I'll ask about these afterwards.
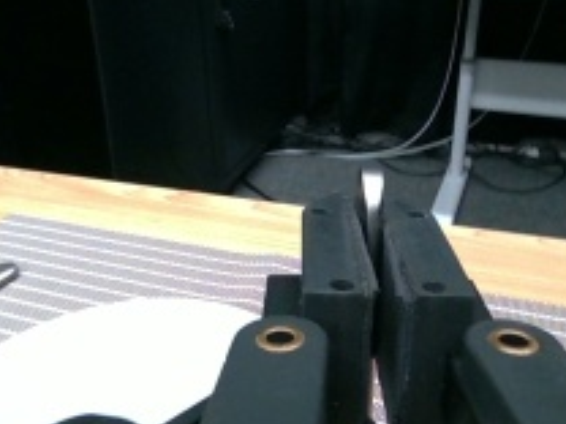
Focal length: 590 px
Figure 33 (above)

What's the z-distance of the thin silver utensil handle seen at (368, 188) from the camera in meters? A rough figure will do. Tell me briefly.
Its depth is about 0.1 m.

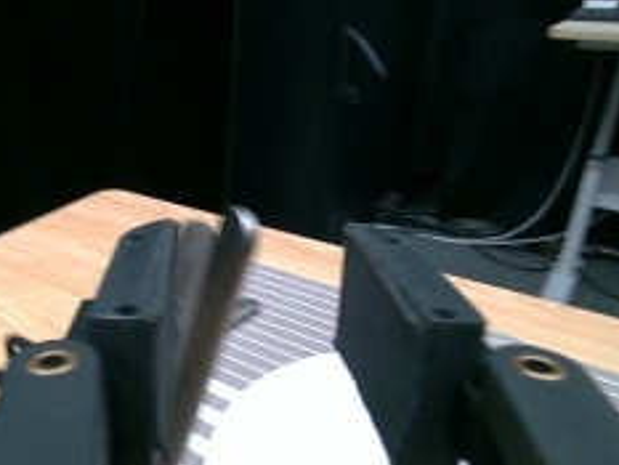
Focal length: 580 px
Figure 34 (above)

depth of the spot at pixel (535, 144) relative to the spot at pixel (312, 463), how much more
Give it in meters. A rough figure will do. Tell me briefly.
Close to 1.7 m.

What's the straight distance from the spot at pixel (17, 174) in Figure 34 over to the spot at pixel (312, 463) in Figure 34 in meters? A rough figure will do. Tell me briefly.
Approximately 1.3 m.

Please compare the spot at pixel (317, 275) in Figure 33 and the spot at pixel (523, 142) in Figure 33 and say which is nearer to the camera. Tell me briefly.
It's the spot at pixel (317, 275) in Figure 33.

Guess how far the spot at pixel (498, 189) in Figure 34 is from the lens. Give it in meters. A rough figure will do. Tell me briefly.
About 2.1 m from the camera.

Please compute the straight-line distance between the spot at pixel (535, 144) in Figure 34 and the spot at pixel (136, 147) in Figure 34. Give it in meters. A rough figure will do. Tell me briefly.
The distance is about 1.3 m.

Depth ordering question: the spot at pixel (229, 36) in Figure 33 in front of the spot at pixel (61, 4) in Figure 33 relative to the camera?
no

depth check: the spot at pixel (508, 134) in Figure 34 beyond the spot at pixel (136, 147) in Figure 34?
yes

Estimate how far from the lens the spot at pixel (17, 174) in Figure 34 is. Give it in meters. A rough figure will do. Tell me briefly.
1.4 m or so.

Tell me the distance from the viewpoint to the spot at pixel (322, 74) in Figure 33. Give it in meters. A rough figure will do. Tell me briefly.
That's 2.1 m.

